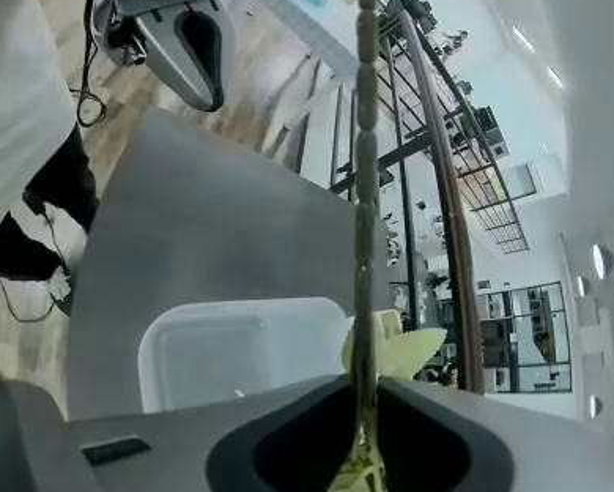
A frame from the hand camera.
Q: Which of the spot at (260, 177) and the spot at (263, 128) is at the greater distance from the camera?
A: The spot at (263, 128)
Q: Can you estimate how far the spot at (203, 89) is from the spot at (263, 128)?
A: About 1654 millimetres
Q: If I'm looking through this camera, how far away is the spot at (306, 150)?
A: About 1740 millimetres
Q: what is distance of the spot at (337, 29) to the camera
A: About 1151 millimetres
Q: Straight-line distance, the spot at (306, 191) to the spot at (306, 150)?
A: About 1217 millimetres
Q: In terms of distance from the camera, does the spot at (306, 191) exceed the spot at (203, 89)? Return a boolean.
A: True
